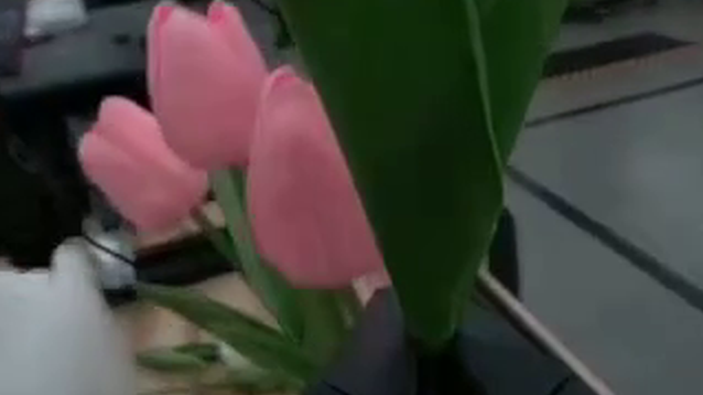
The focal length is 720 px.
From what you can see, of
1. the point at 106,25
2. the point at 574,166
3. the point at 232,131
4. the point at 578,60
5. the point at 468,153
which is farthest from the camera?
the point at 578,60

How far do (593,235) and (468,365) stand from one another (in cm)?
227.4

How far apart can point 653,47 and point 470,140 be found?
13.214 ft

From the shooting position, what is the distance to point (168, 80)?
193mm

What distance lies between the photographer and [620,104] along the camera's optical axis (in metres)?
3.115

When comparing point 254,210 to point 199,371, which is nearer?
point 254,210

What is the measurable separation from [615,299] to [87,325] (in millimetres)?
1964

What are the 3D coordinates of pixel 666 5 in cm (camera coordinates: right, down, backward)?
(191.5, -116.3, -434.2)

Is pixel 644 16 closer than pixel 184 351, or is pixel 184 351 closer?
pixel 184 351

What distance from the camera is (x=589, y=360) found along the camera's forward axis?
1730 millimetres

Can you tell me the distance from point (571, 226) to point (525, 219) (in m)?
0.156

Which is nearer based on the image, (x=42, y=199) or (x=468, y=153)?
(x=468, y=153)

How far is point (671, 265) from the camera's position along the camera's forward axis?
79.60 inches

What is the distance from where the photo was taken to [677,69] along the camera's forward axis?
3.366m

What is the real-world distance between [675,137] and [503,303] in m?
2.444

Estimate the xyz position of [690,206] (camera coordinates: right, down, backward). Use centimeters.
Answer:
(109.2, 2.9, -230.2)

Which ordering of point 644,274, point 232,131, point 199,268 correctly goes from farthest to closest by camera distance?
point 644,274 > point 199,268 > point 232,131

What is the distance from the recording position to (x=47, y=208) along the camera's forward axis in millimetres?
638

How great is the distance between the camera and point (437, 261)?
8.3cm

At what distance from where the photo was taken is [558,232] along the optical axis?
227.3 centimetres

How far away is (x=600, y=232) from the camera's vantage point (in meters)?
2.233

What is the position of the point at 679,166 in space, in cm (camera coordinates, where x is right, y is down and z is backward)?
(116.6, -10.9, -254.2)

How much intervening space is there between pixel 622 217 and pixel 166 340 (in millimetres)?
1949
